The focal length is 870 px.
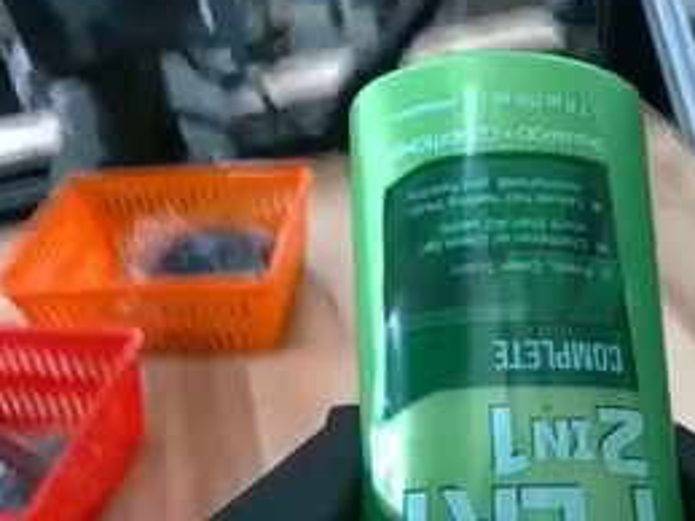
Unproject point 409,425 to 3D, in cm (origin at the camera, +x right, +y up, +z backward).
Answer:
(0.6, -1.7, -8.7)

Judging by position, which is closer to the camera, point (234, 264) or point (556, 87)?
point (556, 87)

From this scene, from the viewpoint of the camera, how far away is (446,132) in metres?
0.10

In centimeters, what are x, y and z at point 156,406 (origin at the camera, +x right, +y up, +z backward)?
(-12.4, -9.7, -58.0)

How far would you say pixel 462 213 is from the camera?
3.70 inches

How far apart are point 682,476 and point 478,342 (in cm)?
2.5

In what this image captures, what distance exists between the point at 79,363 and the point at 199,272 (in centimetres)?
11.7

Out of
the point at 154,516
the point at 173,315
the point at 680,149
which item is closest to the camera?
the point at 154,516

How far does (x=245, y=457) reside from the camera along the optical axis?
0.52m

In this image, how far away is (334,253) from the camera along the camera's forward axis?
71.9cm

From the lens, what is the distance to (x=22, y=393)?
0.55m

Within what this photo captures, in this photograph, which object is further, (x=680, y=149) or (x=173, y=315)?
(x=680, y=149)

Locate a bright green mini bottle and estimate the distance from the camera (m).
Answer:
(503, 291), 0.089 m

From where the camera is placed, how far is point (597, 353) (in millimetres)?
87

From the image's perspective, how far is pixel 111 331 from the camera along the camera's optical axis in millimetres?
532

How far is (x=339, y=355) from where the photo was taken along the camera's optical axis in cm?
59.3

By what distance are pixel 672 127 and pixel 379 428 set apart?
2.478 feet

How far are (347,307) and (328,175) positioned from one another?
236mm
